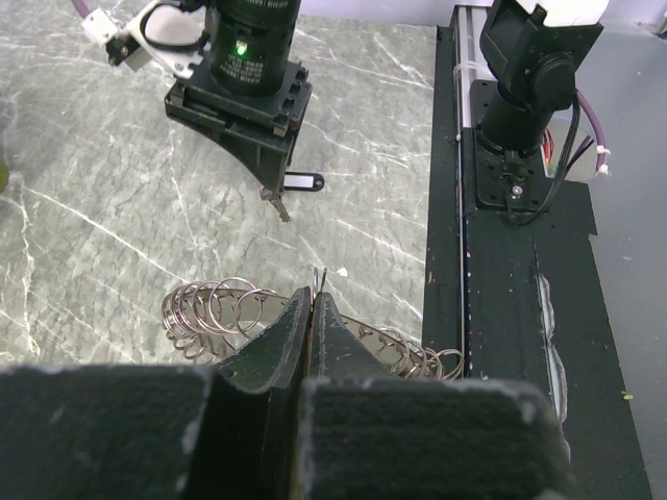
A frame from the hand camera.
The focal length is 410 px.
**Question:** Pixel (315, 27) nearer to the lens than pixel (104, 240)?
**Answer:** No

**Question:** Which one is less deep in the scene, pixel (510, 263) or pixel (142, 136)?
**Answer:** pixel (510, 263)

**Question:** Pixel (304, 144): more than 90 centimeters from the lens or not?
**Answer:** No

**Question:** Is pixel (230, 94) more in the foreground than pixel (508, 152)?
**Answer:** Yes

